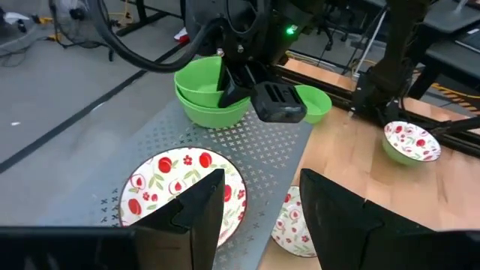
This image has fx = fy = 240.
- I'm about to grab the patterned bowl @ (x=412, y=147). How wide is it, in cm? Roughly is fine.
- 13 cm
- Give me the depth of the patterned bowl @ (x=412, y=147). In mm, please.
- 585 mm
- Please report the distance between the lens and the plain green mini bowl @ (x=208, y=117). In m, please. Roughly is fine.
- 0.34 m
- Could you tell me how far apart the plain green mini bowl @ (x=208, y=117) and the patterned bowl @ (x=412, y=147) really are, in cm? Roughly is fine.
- 53 cm
